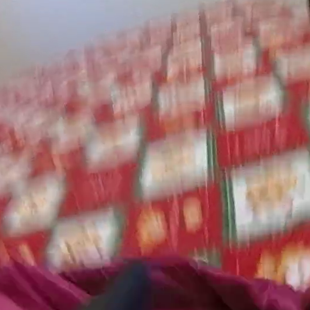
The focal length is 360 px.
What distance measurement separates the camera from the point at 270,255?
22.8 cm

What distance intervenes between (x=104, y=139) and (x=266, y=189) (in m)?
0.275

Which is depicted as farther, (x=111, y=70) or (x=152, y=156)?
(x=111, y=70)

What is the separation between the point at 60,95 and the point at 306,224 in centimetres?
71.2

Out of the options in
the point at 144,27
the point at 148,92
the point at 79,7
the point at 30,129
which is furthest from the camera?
the point at 79,7

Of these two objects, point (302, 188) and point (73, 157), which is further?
point (73, 157)

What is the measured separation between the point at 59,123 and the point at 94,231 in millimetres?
361

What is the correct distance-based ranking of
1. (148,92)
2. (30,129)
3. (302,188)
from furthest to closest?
(30,129), (148,92), (302,188)

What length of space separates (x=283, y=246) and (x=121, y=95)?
0.476 metres

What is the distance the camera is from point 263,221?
0.258 metres

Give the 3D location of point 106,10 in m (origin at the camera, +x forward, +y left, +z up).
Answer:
(2.050, 0.336, 0.866)

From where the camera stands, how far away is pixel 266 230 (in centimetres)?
24.9

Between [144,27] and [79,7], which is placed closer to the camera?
[144,27]

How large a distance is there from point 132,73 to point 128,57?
0.573ft

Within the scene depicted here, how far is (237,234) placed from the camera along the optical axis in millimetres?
258

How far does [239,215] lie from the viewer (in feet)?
0.901

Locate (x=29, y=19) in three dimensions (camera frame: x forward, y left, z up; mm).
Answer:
(2072, 848, 833)

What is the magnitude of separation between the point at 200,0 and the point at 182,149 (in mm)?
1875

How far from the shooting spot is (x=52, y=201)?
0.416m

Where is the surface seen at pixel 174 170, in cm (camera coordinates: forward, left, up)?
(36.9, -2.0, -1.6)

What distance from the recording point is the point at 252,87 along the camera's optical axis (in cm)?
46.6

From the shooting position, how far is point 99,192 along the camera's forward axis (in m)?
0.392

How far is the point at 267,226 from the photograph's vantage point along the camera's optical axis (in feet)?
0.828
